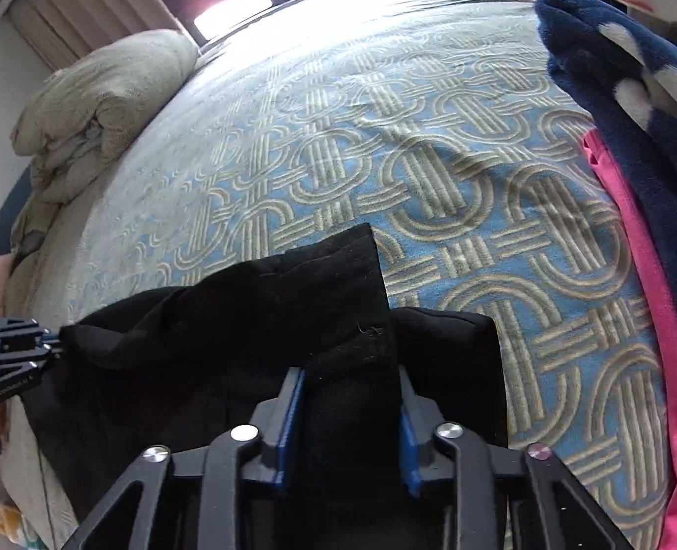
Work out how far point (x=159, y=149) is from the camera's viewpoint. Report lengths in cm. 48.0
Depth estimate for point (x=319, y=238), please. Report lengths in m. 0.199
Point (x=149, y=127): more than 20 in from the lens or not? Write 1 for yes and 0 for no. 1
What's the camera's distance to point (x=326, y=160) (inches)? 9.3
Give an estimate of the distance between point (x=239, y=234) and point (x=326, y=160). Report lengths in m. 0.091
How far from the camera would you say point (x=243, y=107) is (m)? 0.386
